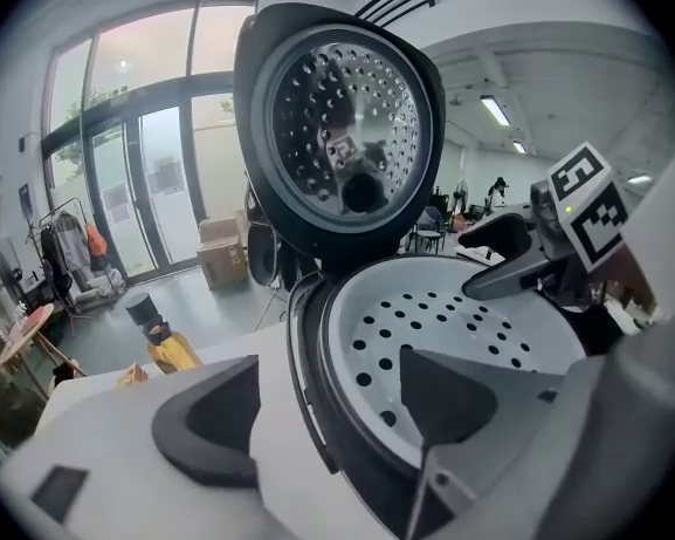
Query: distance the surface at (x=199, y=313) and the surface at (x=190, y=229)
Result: 1.38 m
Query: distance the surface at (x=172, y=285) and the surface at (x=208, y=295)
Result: 0.79 m
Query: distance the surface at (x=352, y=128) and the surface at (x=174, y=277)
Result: 3.02 m
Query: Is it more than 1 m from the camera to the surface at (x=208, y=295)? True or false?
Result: true
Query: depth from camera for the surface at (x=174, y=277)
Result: 2.00 m
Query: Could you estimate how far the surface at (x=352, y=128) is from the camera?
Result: 0.15 m
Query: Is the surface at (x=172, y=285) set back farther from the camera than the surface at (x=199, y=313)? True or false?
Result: true
